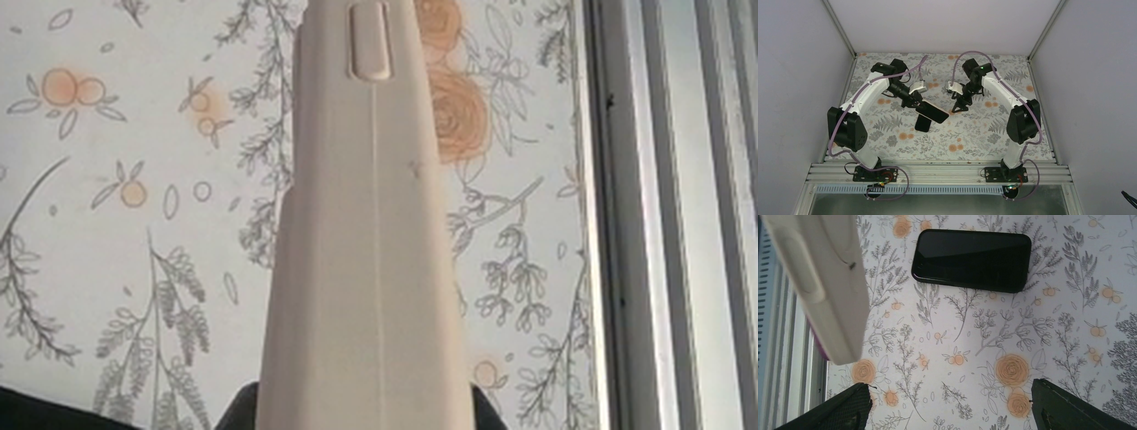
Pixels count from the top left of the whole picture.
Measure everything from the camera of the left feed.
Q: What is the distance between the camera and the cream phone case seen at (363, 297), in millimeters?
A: Approximately 73 mm.
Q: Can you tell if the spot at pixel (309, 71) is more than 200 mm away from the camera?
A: no
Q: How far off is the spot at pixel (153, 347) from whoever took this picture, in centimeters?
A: 29.8 cm.
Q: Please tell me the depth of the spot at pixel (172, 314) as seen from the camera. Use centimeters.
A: Around 30.2 cm.
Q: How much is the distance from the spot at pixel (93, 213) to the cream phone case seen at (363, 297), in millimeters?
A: 244 mm or so.
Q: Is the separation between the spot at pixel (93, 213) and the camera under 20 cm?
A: no
